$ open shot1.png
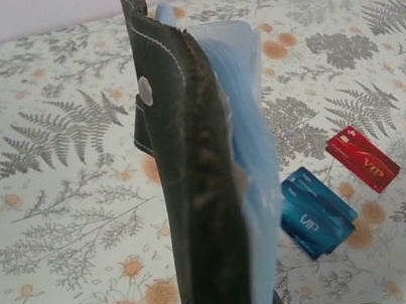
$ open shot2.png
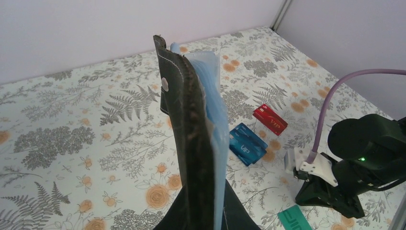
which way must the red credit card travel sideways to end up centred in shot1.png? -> left
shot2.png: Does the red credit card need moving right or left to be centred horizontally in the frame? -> left
